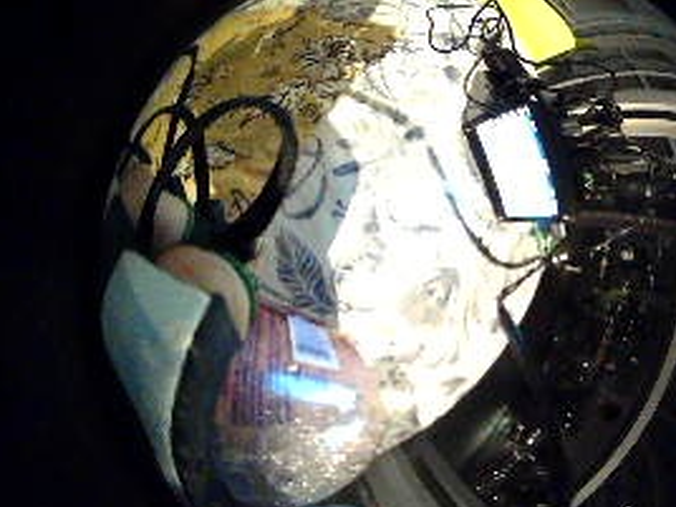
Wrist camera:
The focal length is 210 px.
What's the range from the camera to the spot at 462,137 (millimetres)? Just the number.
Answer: 181
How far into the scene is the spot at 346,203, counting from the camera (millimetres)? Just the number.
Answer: 180
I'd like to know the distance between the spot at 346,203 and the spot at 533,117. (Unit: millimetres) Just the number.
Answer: 184
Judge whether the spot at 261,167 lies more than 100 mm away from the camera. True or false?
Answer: true
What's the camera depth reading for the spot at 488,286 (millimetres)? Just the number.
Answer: 206
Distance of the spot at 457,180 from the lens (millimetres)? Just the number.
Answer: 187
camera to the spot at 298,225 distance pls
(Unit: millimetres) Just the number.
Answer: 178
